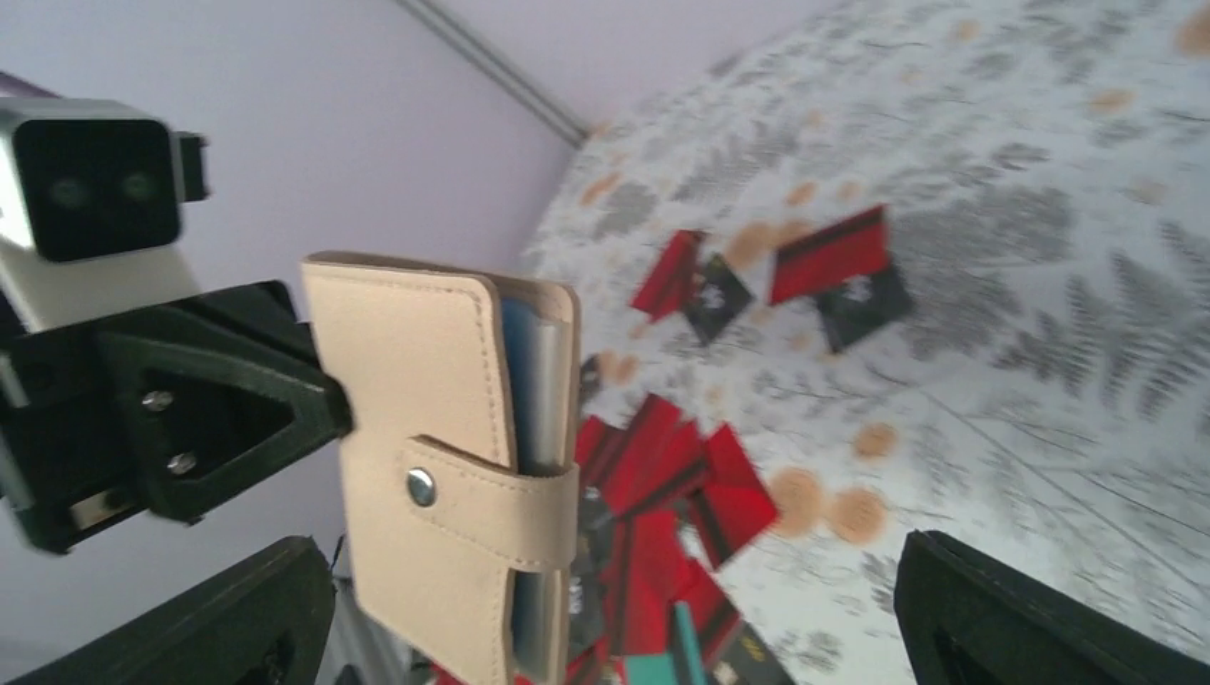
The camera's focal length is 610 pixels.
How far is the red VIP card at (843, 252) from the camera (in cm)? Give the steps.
Real size: about 8.0 cm
Endpoints: (774, 280), (887, 235)
Apparent size = sqrt((887 - 774)^2 + (280 - 235)^2) = 122 px
Distance = focal length * real size / apparent size = 610 * 8.0 / 122 = 40.0 cm
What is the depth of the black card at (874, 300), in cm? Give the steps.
Real size: about 5.0 cm
Endpoints: (824, 325), (903, 286)
Apparent size = sqrt((903 - 824)^2 + (325 - 286)^2) = 88 px
Distance = focal length * real size / apparent size = 610 * 5.0 / 88 = 34.7 cm
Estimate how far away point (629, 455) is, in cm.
45.7
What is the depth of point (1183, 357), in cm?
23.1
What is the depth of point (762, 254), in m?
0.460
